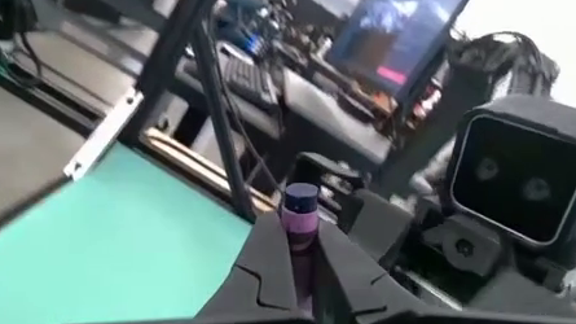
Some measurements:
the surface at (328, 224) range from camera ... 10.2 cm
the surface at (44, 97) range from camera ... 60.8 cm
the surface at (93, 235) range from camera ... 44.0 cm
